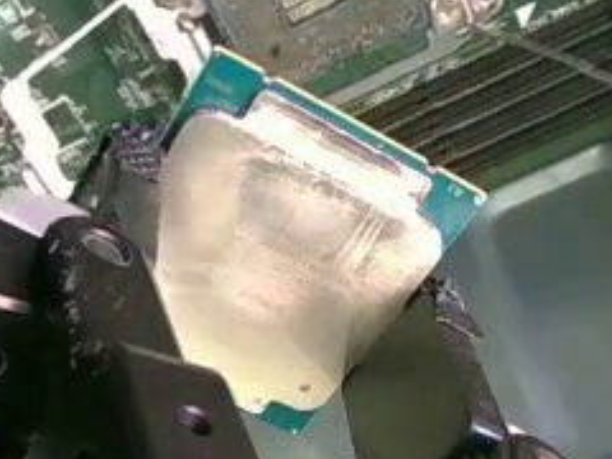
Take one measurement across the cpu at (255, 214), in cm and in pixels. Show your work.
Real span ≈ 4.5 cm
Edge pixels: (158, 137), (391, 323)
Span in the image = √((391 - 158)² + (323 - 137)²) = 298 px
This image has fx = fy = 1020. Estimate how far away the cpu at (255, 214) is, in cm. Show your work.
Depth = focal length × real span / span in the image = 1020 × 4.5 / 298 = 15.4 cm
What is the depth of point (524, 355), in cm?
28.3
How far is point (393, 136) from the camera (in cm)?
33.2
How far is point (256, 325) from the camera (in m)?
0.152
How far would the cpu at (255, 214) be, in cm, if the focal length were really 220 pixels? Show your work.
Depth = focal length × real span / span in the image = 220 × 4.5 / 298 = 3.3 cm
